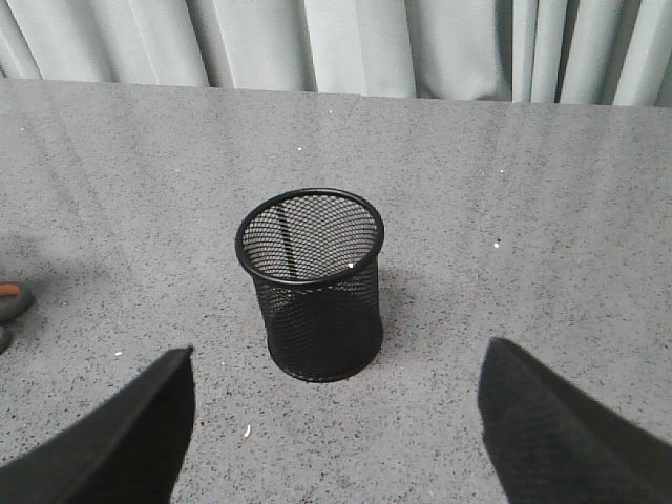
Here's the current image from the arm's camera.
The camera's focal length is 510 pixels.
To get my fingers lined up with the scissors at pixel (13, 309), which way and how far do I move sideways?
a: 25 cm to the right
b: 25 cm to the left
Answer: b
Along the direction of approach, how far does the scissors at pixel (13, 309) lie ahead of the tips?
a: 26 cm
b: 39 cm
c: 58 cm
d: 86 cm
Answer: a
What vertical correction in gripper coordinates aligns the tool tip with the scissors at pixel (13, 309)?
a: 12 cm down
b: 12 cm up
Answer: a
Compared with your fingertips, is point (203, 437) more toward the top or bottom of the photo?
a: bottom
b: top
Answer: a
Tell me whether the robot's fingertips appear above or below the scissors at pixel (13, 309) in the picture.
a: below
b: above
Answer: a
